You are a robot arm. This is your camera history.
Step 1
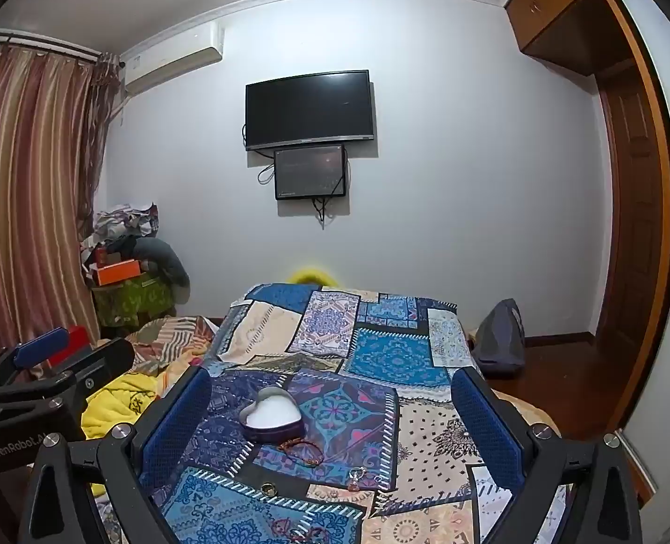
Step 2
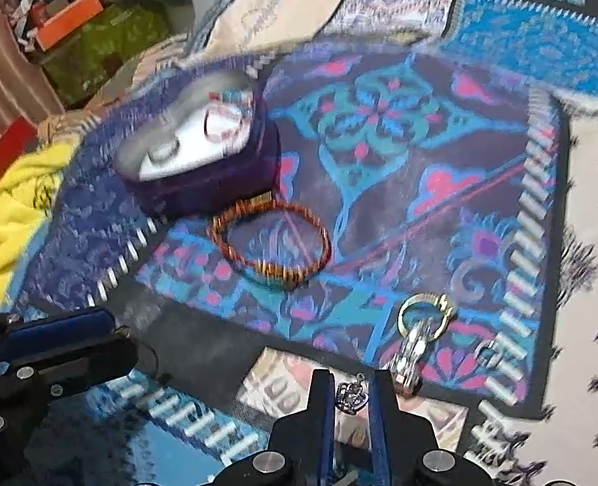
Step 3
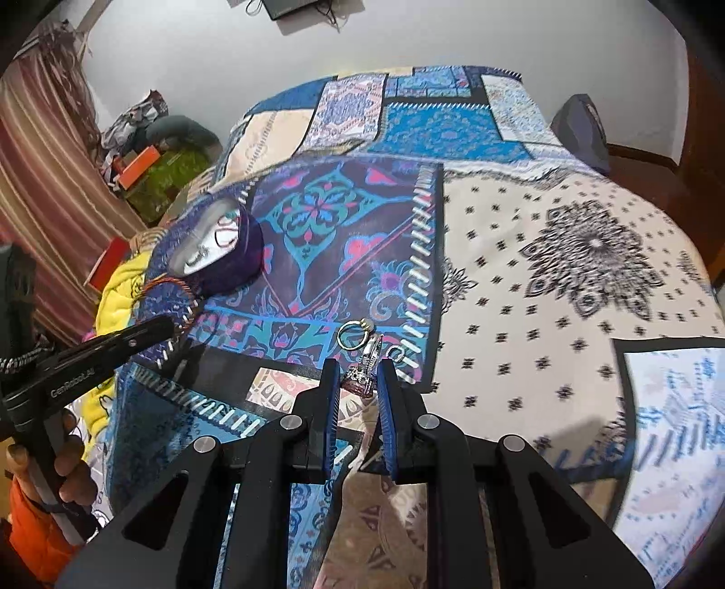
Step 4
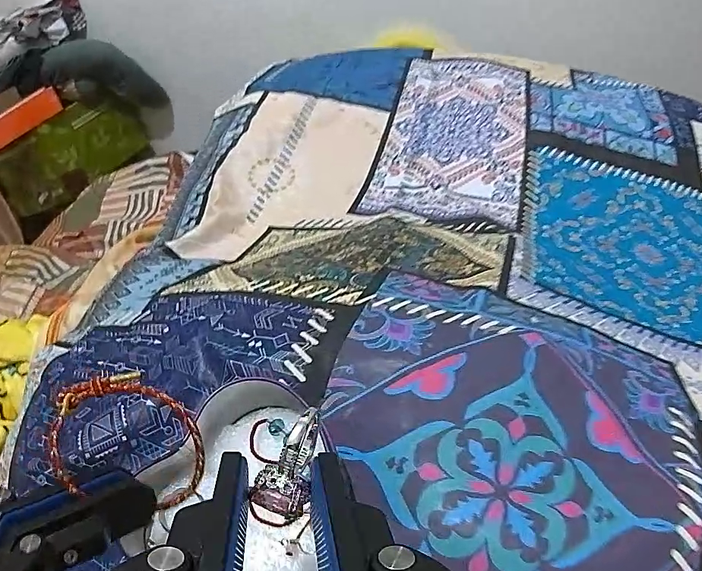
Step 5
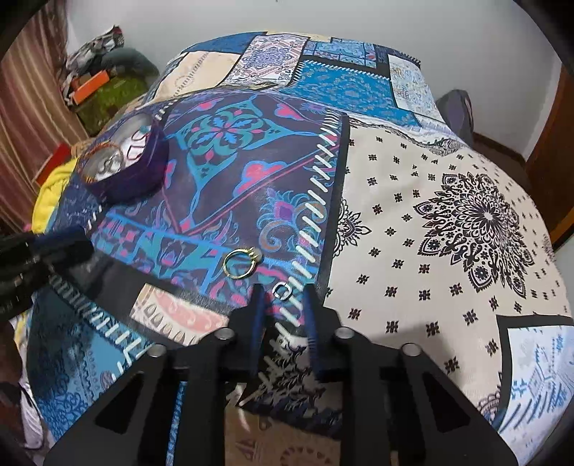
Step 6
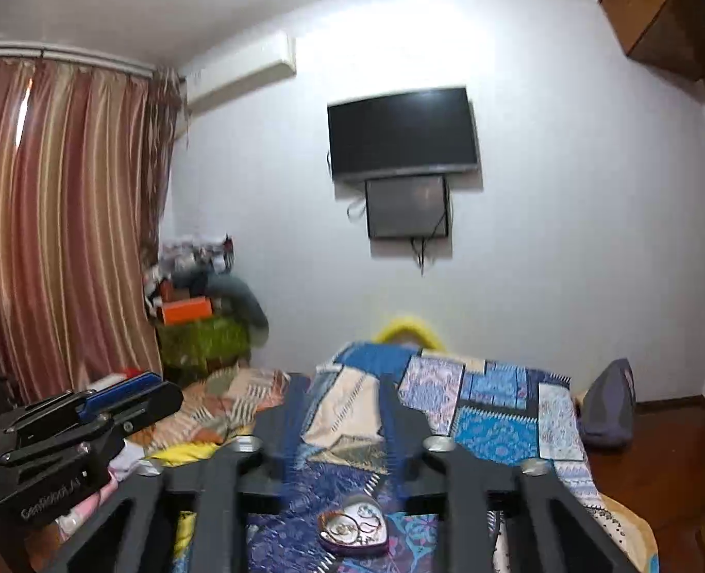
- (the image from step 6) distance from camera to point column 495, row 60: 4.0 feet
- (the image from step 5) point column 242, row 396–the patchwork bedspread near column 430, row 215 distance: 0.5 feet
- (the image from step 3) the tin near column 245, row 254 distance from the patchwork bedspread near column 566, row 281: 0.7 feet
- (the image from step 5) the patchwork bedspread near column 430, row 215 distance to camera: 0.4 feet
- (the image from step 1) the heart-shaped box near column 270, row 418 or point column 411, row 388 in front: The heart-shaped box near column 270, row 418
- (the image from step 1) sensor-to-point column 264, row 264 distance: 5.7 feet
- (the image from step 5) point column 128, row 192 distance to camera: 0.5 feet
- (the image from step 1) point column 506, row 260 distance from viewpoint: 5.1 feet
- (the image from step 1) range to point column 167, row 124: 5.2 feet
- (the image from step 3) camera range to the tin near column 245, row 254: 0.7 feet
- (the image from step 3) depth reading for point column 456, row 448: 0.2 feet
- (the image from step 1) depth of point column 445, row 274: 5.3 feet
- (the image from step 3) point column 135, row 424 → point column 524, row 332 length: 1.0 feet
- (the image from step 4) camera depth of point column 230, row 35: 4.3 feet
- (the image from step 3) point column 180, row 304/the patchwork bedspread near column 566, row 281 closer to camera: The patchwork bedspread near column 566, row 281
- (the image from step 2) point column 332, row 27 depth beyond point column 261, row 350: 1.1 feet
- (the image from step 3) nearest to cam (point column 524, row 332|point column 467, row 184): Point column 524, row 332
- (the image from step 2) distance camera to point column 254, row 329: 0.6 feet
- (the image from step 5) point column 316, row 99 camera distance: 1.1 feet
